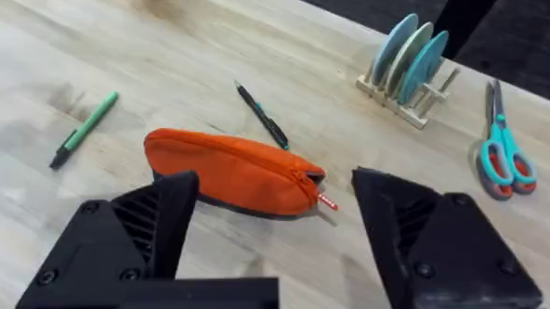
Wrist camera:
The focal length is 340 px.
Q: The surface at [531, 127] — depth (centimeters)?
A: The surface at [531, 127] sits about 54.0 cm away.
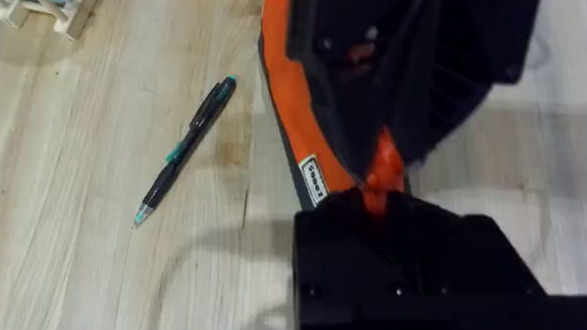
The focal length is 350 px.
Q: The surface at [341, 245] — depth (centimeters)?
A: The surface at [341, 245] sits about 14.4 cm away.
